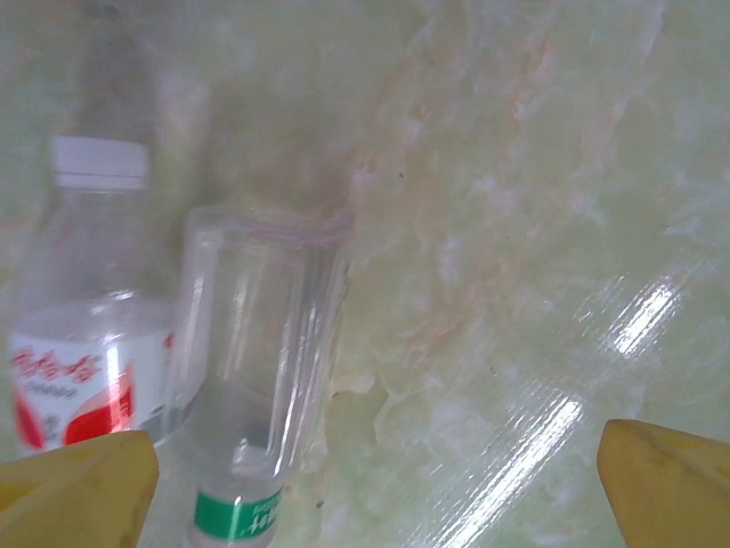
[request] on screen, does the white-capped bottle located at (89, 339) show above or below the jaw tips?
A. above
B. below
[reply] A
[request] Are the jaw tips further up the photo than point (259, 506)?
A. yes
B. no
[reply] A
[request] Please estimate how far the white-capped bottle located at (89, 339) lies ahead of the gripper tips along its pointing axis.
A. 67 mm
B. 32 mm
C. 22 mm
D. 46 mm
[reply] A
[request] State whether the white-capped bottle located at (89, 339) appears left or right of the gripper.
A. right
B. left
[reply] B
